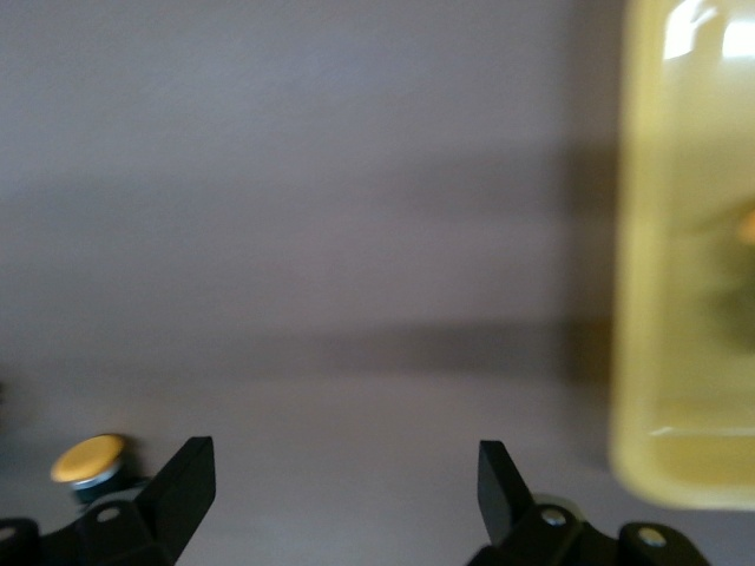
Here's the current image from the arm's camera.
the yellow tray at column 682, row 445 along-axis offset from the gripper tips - 73 mm.
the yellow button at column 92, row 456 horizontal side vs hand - Left.
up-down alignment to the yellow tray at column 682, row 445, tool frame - Down 35 mm.
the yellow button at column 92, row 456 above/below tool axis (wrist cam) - Down 69 mm.
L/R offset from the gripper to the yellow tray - Right 173 mm.
